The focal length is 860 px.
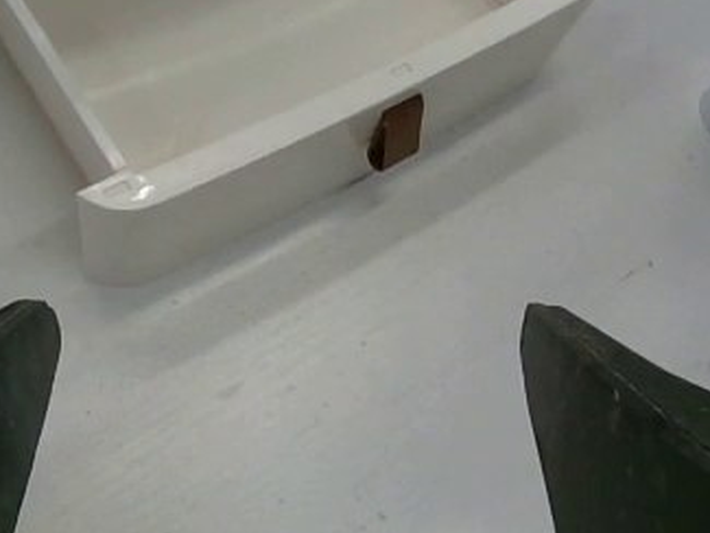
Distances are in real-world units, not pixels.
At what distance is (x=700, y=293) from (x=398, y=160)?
0.552ft

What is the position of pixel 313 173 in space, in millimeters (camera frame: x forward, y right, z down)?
(361, -18, -39)

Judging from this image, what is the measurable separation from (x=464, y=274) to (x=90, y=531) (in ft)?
0.64

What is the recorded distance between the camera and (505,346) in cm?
38.9

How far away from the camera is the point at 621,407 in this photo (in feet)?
0.34

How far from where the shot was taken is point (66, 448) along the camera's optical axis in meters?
0.33

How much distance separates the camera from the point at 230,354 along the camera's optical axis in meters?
0.36

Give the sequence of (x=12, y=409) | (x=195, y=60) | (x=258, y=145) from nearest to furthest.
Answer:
(x=12, y=409)
(x=258, y=145)
(x=195, y=60)

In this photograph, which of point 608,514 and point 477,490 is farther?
point 477,490

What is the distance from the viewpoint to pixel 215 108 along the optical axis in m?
0.40

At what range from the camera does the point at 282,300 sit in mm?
372

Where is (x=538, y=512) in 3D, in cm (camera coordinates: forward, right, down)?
(36.4, 7.6, 10.2)

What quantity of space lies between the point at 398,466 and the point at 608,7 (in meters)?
0.29

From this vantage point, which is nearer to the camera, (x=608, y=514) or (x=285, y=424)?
(x=608, y=514)

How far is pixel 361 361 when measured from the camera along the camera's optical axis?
1.214 feet

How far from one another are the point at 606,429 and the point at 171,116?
0.32 meters

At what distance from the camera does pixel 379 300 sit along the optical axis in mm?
383

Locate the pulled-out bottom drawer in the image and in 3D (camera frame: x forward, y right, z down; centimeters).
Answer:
(287, 25), at (42.8, -3.4, -12.2)
